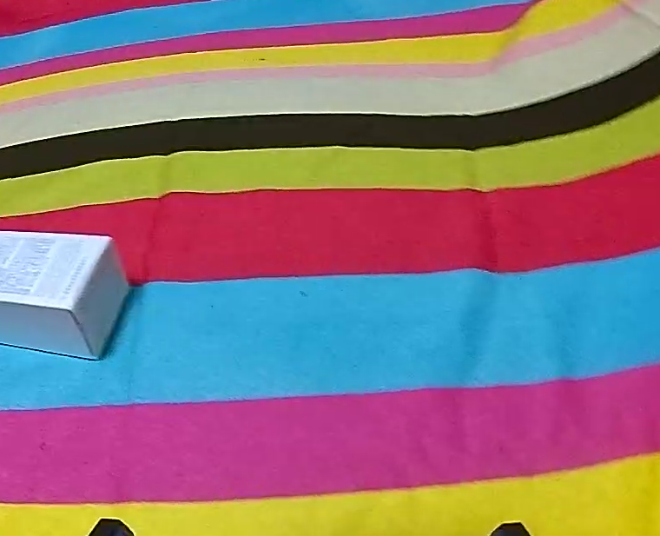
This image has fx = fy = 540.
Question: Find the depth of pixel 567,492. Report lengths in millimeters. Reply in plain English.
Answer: The distance from the camera to pixel 567,492 is 184 mm.

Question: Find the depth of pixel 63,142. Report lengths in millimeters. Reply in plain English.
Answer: The distance from the camera to pixel 63,142 is 337 mm.

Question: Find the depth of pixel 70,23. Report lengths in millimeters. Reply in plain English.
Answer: The distance from the camera to pixel 70,23 is 486 mm.

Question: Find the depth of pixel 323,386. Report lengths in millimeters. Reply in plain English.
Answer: The distance from the camera to pixel 323,386 is 213 mm.

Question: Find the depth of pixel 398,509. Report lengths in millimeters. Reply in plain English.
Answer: The distance from the camera to pixel 398,509 is 178 mm.

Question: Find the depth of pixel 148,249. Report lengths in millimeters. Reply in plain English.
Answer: The distance from the camera to pixel 148,249 is 263 mm.

